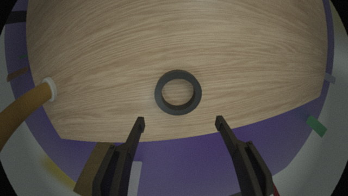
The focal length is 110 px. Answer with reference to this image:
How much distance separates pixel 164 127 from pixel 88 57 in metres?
0.283

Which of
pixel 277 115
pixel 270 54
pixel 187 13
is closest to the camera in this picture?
pixel 187 13

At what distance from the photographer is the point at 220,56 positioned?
238 mm

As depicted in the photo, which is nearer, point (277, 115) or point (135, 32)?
point (135, 32)

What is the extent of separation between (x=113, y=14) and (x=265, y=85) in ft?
1.470

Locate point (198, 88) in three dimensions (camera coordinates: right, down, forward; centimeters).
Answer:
(5.4, -2.2, 24.4)

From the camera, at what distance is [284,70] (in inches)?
9.78

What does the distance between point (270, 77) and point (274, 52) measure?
0.078 meters

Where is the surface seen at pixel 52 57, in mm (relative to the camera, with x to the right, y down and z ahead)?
(-397, -132, 202)

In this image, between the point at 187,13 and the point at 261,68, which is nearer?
the point at 187,13

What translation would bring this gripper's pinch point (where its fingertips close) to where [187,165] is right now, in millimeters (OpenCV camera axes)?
(184, 942, 1305)

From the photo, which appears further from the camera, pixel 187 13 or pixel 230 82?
pixel 230 82

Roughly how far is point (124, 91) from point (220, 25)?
0.903 ft

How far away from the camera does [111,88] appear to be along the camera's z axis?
26.2 cm

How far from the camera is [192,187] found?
1.925m

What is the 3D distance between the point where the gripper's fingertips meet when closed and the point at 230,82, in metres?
0.185

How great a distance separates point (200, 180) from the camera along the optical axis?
5.733 feet

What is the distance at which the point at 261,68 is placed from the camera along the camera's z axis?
0.817 feet

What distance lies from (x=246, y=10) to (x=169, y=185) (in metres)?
2.546

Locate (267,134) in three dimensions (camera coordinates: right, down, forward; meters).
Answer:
(1.455, 0.564, 1.312)

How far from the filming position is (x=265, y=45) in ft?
0.721

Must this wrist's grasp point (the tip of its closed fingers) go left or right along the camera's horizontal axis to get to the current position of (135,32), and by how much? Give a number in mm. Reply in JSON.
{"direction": "left", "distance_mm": 92}

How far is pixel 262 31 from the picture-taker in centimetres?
20.4

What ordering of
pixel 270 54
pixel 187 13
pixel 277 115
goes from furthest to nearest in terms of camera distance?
pixel 277 115 → pixel 270 54 → pixel 187 13

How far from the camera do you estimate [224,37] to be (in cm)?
21.8

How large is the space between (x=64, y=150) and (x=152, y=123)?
2717 millimetres

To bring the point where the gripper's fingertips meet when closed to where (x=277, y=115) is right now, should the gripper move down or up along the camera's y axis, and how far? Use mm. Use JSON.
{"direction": "down", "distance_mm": 224}
